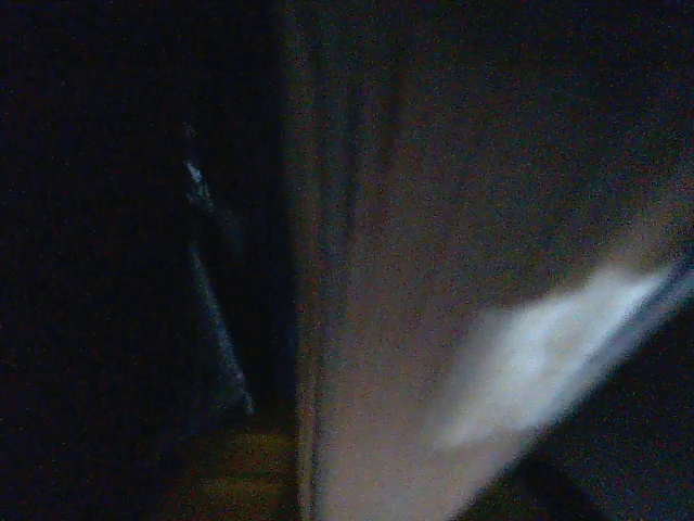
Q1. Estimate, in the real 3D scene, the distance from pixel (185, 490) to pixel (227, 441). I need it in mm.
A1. 13 mm.

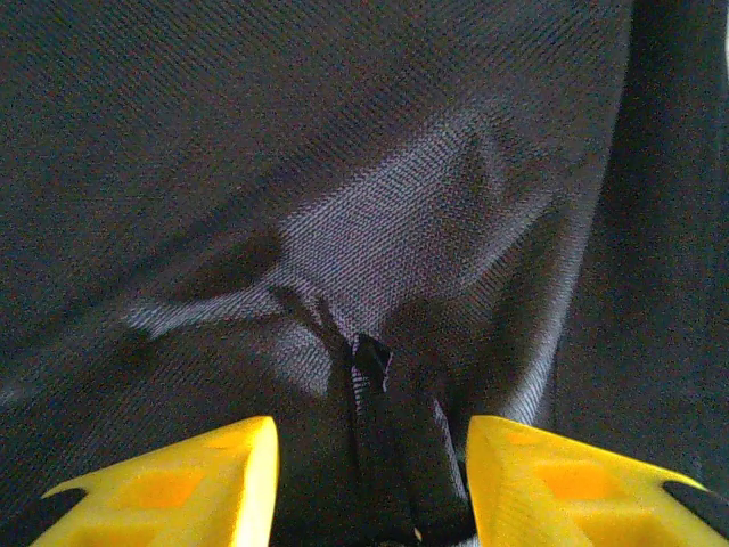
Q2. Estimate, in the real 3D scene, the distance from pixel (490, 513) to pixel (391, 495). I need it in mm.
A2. 35 mm.

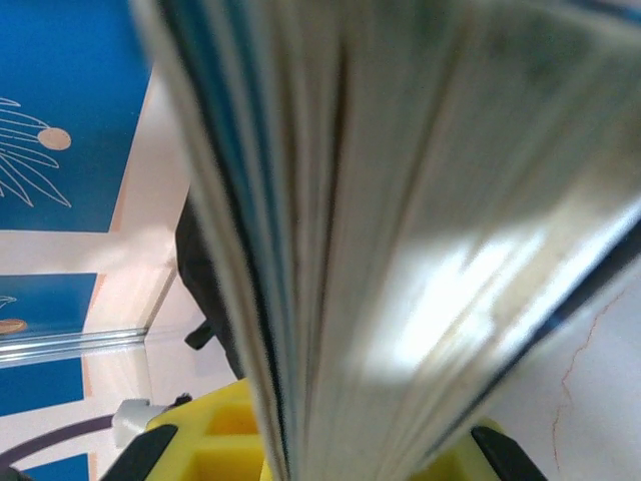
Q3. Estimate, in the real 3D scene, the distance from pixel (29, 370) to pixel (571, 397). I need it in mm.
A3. 988 mm.

